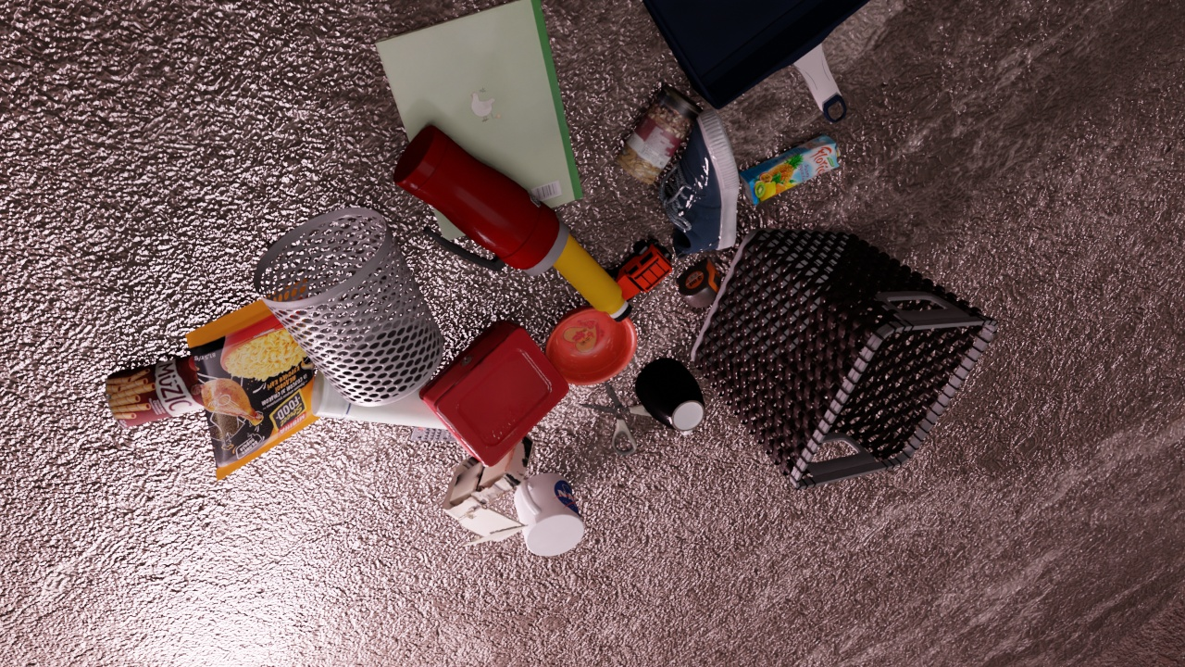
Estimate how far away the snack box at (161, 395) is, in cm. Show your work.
Opposite edges: (108, 403), (199, 382)
Actual size across the view: about 11.3 cm
Size in the image = sqrt((199 - 108)^2 + (403 - 382)^2) = 93 px
Focal length: about 850 px
Depth = focal length * actual size / size in the image = 850 * 11.3 / 93 = 103.3 cm
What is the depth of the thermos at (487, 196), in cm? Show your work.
Opposite edges: (405, 149), (558, 255)
Actual size across the view: about 21.3 cm
Size in the image = sqrt((558 - 405)^2 + (255 - 149)^2) = 186 px
Depth = focal length * actual size / size in the image = 850 * 21.3 / 186 = 97.3 cm
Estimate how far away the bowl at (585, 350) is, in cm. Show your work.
Opposite edges: (545, 346), (636, 346)
Actual size across the view: about 12.5 cm
Size in the image = 636 - 545 = 91 px
Depth = focal length * actual size / size in the image = 850 * 12.5 / 91 = 116.8 cm
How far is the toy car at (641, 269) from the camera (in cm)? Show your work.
Opposite edges: (619, 286), (666, 248)
Actual size across the view: about 8.0 cm
Size in the image = sqrt((666 - 619)^2 + (286 - 248)^2) = 60 px
Depth = focal length * actual size / size in the image = 850 * 8.0 / 60 = 113.3 cm
